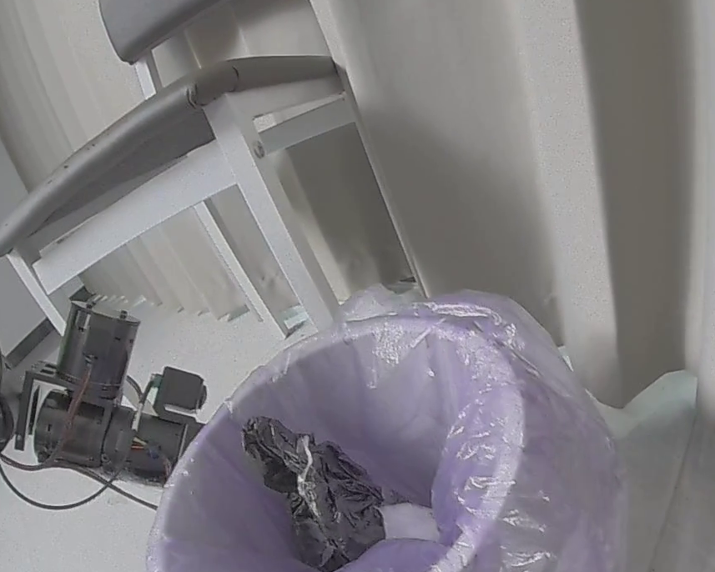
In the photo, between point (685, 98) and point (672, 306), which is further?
point (672, 306)

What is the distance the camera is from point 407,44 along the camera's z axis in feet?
1.302

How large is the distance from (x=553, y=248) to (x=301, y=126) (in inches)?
17.83

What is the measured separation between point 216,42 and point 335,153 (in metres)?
0.297

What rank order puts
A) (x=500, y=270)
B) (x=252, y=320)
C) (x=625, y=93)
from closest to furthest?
1. (x=625, y=93)
2. (x=500, y=270)
3. (x=252, y=320)

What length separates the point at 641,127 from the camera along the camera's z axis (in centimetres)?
27.8

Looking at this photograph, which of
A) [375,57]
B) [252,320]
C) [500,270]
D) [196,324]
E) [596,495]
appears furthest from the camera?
[196,324]

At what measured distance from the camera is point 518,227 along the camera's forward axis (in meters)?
0.457

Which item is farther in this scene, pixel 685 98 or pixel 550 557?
pixel 685 98

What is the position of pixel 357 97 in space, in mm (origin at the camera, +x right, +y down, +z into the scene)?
(-8, -182, 430)

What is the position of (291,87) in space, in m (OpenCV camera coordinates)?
(-0.075, -0.200, 0.454)

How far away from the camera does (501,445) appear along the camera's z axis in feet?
0.559

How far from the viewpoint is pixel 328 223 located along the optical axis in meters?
0.822

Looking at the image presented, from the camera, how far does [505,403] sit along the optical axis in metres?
0.192

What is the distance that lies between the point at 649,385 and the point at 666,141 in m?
0.289

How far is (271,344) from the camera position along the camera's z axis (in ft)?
3.114

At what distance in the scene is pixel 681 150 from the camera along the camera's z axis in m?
0.288

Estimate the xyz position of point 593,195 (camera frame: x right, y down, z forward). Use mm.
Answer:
(175, -78, 303)

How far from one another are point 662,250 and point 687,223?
36mm

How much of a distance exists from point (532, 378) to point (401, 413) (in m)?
0.114

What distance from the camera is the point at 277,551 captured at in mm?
268

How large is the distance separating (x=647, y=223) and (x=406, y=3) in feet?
0.961
